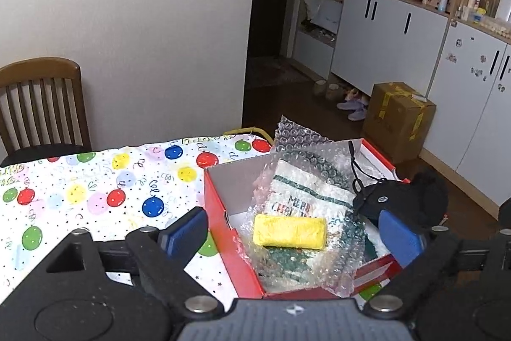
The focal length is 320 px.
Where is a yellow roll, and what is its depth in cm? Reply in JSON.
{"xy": [296, 232], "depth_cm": 36.8}
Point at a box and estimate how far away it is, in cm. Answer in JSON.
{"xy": [398, 120], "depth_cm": 184.7}
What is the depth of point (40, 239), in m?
0.35
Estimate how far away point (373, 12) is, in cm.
219.0
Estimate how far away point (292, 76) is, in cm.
299.8
